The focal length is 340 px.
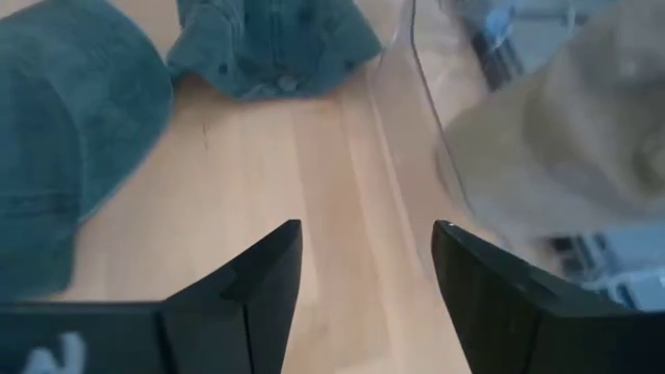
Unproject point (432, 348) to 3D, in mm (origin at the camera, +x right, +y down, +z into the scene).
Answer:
(77, 125, 261)

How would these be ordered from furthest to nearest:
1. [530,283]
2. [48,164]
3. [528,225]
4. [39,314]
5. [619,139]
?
[528,225], [619,139], [48,164], [530,283], [39,314]

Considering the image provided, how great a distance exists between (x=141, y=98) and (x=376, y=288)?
0.229m

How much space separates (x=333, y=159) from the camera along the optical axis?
0.986ft

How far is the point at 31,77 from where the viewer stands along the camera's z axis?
0.209m

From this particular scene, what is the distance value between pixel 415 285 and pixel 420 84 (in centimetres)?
21.2

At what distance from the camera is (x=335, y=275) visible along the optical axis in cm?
26.2

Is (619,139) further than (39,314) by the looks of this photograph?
Yes

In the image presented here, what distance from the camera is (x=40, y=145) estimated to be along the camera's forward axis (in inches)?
7.82

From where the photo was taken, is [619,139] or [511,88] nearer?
[619,139]

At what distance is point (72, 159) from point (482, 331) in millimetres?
247

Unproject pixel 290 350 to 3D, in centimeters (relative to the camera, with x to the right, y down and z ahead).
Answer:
(-2.9, 11.3, 23.4)

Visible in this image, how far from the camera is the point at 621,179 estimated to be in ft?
0.705

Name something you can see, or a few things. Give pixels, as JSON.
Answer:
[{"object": "clear stand", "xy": [416, 136]}]

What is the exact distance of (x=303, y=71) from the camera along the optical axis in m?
0.311

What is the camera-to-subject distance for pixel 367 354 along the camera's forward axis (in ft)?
0.808

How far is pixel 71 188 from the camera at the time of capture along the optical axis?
8.32 inches

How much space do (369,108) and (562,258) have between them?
0.766 feet
